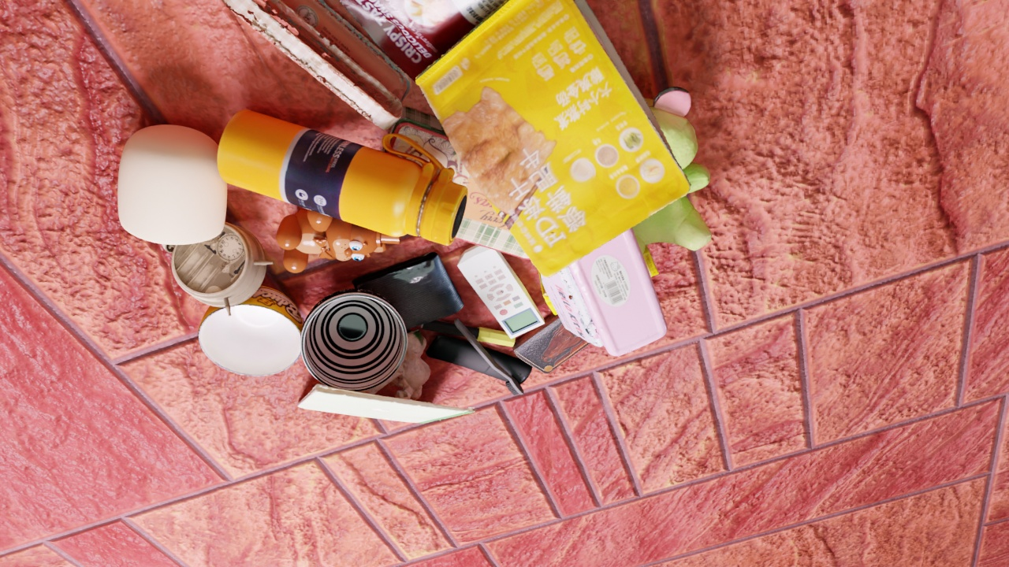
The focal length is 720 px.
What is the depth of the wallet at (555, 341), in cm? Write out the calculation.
Edge pixels: (513, 352), (588, 344)
Actual size ~ 9.9 cm
Size in the image = sqrt((588 - 513)**2 + (352 - 344)**2) = 75 px
Depth = focal length * actual size / size in the image = 720 * 9.9 / 75 = 95.0 cm
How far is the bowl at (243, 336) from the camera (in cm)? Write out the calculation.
Edge pixels: (198, 333), (300, 333)
Actual size ~ 12.1 cm
Size in the image = 300 - 198 = 102 px
Depth = focal length * actual size / size in the image = 720 * 12.1 / 102 = 85.4 cm
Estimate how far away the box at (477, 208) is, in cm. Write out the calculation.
Edge pixels: (408, 110), (505, 254)
Actual size ~ 18.8 cm
Size in the image = sqrt((505 - 408)**2 + (254 - 110)**2) = 174 px
Depth = focal length * actual size / size in the image = 720 * 18.8 / 174 = 77.8 cm
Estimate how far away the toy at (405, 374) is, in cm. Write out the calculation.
Edge pixels: (419, 330), (371, 393)
Actual size ~ 10.2 cm
Size in the image = sqrt((419 - 371)**2 + (393 - 330)**2) = 79 px
Depth = focal length * actual size / size in the image = 720 * 10.2 / 79 = 93.0 cm
